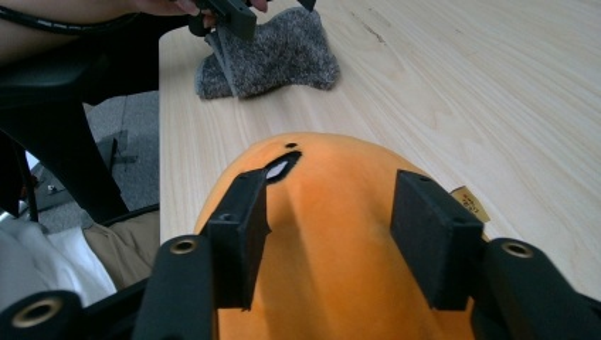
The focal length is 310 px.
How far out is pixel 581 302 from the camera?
51 mm

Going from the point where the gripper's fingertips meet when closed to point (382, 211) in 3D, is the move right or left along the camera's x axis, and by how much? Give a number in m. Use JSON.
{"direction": "right", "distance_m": 0.019}

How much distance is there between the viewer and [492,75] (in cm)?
28.9

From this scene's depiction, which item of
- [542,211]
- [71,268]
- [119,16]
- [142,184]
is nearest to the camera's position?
[542,211]

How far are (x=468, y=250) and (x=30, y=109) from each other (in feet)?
1.498

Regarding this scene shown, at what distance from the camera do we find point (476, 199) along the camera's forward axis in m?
0.209

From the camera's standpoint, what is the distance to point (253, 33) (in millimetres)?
235

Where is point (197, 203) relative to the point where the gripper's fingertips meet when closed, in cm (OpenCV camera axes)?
(-9.1, 2.0, 13.4)

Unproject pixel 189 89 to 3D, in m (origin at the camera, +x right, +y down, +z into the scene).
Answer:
(-0.127, -0.091, 0.350)

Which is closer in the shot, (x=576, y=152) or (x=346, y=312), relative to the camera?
(x=346, y=312)

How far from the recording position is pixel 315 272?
89 millimetres

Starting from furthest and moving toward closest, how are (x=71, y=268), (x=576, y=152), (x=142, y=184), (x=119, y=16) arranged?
1. (x=142, y=184)
2. (x=119, y=16)
3. (x=71, y=268)
4. (x=576, y=152)

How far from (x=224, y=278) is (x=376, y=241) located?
47 millimetres

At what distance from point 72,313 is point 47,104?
16.01 inches

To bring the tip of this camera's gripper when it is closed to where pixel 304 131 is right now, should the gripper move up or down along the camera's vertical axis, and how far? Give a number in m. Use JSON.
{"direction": "up", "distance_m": 0.042}

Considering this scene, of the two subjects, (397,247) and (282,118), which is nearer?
(397,247)

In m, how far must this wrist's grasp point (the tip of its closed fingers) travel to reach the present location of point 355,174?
0.013

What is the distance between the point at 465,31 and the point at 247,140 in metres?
0.273

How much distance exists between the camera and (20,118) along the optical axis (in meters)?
0.357

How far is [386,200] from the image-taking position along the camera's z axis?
112mm

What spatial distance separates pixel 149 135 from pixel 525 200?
4.734 ft

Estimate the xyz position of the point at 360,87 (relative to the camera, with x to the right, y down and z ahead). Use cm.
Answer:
(6.0, -8.3, 30.8)

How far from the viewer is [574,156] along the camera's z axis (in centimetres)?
22.0

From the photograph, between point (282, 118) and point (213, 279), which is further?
point (282, 118)

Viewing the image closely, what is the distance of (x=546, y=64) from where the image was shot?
0.287 m

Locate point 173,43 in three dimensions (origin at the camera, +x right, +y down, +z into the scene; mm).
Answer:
(-178, -179, 431)

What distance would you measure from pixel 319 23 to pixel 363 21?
0.068 m
